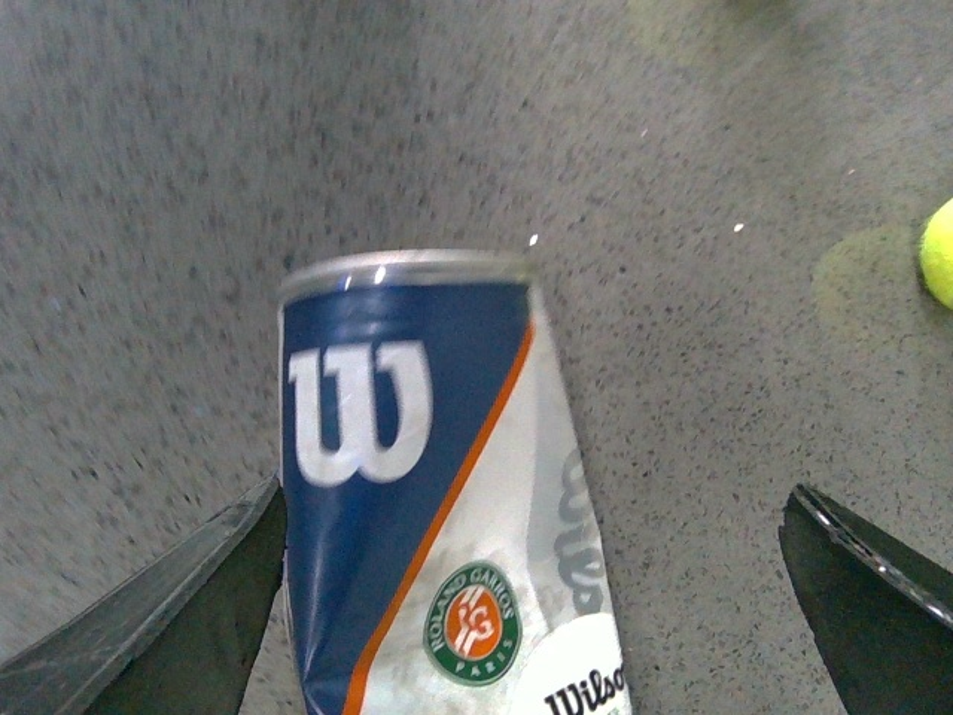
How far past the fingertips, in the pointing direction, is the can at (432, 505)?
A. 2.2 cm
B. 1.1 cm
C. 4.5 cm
A
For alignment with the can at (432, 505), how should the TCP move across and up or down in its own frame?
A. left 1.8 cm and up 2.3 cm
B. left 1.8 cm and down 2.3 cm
B
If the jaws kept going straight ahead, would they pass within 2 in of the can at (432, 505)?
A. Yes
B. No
A
